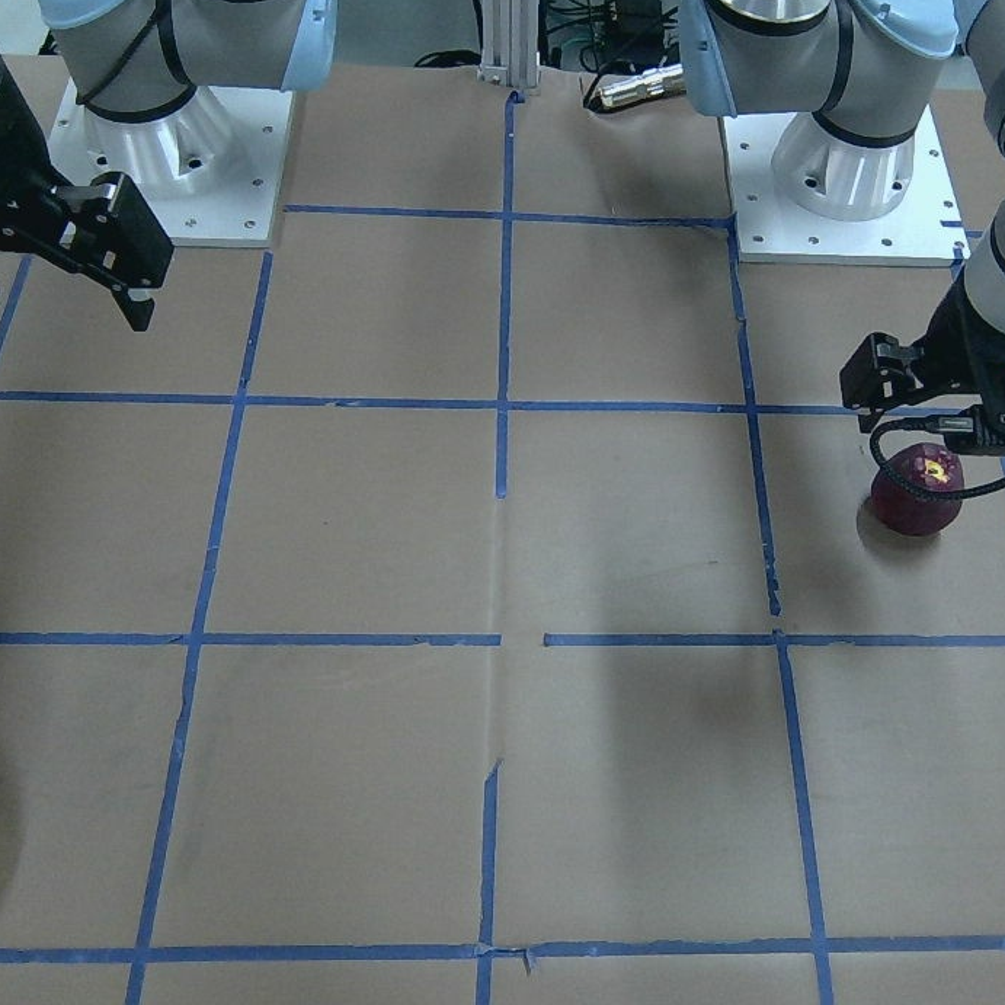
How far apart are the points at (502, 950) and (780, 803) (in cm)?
23.9
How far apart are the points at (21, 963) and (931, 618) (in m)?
0.76
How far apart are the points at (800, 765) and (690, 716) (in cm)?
9.5
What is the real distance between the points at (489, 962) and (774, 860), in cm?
22.6
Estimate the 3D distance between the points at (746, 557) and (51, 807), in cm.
59.5
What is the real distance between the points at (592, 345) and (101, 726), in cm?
55.5
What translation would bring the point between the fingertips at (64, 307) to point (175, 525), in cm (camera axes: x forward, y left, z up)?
30.7, 5.9, -13.8
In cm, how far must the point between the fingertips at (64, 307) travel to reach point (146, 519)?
34.4
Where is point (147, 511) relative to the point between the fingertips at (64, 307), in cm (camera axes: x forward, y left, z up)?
31.1, 8.5, -12.5
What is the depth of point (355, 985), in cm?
71.8
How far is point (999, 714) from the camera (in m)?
0.84
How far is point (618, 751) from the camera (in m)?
0.81
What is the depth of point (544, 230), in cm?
108.8
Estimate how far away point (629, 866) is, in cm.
76.7
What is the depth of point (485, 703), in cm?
82.6
